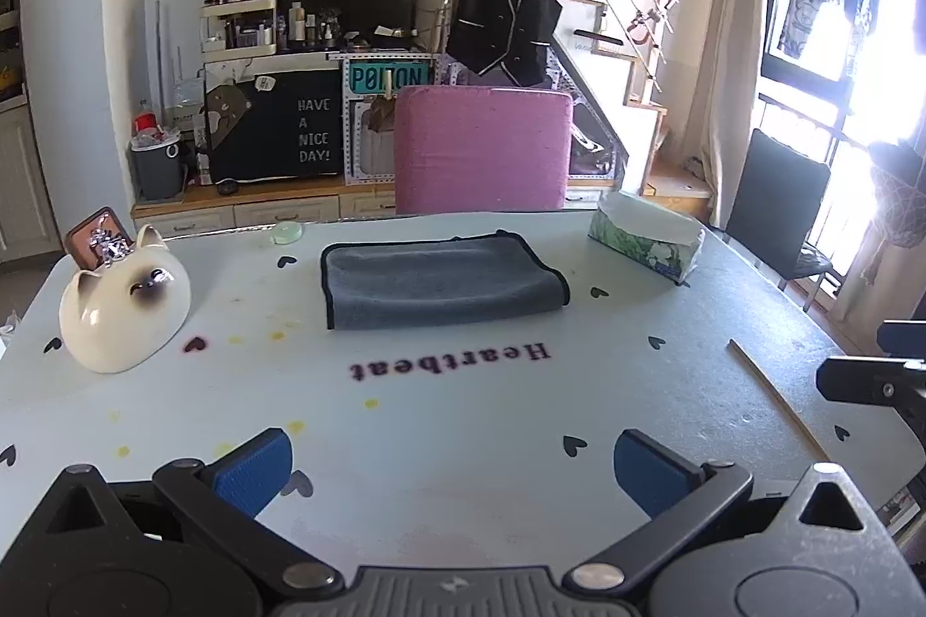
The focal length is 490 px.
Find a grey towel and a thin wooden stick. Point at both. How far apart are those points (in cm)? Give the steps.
Grey towel: at (492, 277), depth ≈ 64.5 cm
Thin wooden stick: at (736, 348), depth ≈ 57.8 cm
Difference across the image ≈ 34.2 cm
Depth difference = 64.5 − 57.8 = 6.7 cm
Distance = √(difference across the image² + depth difference²) = √(34.2² + 6.7²) = 34.9 cm
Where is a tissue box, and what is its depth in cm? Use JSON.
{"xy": [641, 230], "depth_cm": 70.1}
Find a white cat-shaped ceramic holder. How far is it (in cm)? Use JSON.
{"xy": [124, 310], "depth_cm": 43.9}
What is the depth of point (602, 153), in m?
2.36
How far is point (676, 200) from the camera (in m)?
2.59
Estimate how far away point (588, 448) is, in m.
0.45
